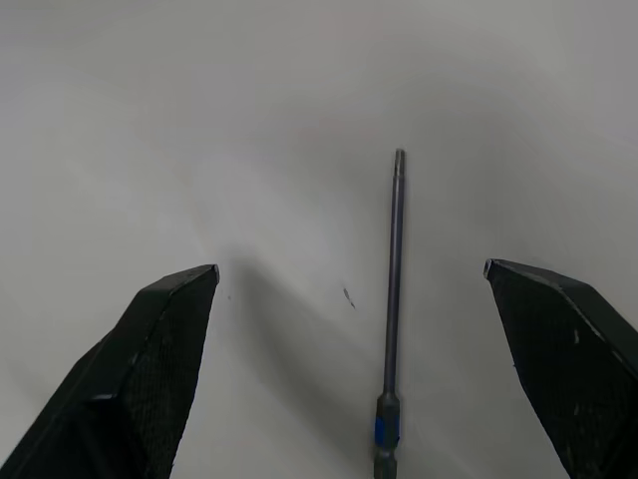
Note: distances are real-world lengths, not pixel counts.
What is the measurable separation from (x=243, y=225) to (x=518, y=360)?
79 millimetres

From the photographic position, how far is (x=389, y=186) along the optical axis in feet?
0.369

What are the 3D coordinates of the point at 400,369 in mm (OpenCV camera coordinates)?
(27, 34, 109)

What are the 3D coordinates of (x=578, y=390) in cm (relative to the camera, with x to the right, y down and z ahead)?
(4.8, 2.4, 6.7)

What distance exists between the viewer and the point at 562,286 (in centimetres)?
7.2

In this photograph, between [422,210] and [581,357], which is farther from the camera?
[422,210]

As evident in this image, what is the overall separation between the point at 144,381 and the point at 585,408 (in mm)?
73

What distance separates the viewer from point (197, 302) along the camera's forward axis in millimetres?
86

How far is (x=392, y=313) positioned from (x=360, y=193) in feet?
0.116

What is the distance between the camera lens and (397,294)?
110 mm

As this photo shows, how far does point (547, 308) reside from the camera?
0.243ft

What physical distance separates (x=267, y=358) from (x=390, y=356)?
3.5 cm

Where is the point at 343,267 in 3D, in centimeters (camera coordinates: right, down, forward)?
(1.1, 0.5, 11.3)

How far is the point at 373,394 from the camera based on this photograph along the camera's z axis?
4.35 inches

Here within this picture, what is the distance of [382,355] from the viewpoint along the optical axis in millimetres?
111

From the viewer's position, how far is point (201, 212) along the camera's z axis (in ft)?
0.387

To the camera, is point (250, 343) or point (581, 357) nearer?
point (581, 357)

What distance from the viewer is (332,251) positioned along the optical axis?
11.3 centimetres

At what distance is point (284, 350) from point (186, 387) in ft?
0.123

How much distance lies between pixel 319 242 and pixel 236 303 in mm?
30

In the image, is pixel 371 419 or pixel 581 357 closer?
pixel 581 357
